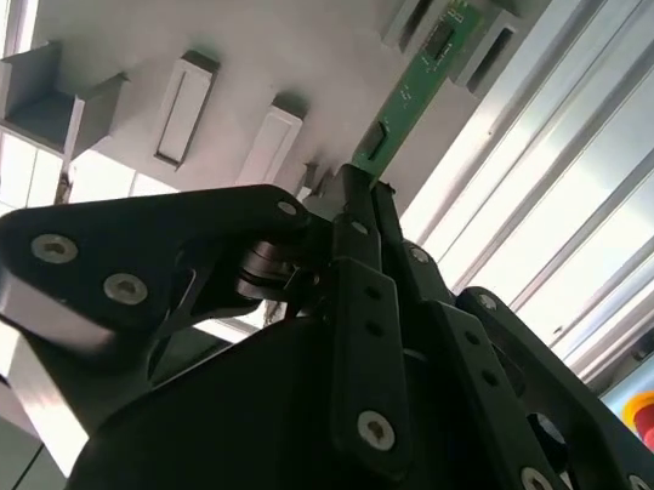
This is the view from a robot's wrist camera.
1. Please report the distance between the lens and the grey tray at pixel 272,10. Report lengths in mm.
212
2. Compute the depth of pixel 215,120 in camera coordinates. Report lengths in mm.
242
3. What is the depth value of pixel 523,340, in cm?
11.3
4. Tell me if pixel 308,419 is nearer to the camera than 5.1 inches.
Yes
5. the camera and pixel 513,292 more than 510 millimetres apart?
No
